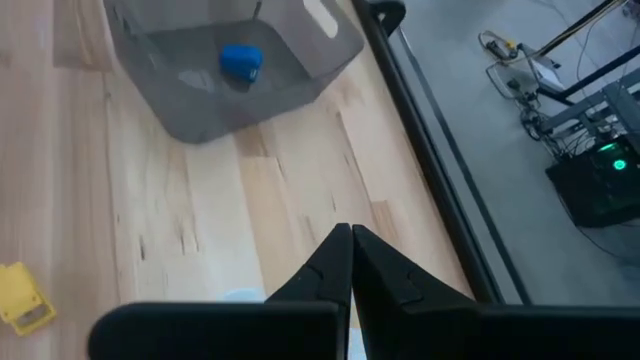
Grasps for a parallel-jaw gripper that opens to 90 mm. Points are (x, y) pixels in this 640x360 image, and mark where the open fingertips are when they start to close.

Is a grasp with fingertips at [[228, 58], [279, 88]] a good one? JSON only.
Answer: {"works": false, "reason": "finger_hits_object"}

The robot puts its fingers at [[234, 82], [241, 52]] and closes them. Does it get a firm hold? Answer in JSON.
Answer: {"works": true}

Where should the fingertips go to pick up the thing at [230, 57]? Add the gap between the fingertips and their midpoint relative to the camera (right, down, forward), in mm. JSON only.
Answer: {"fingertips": [[211, 52], [265, 80]], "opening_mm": 58, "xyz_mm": [-82, -117, 329]}

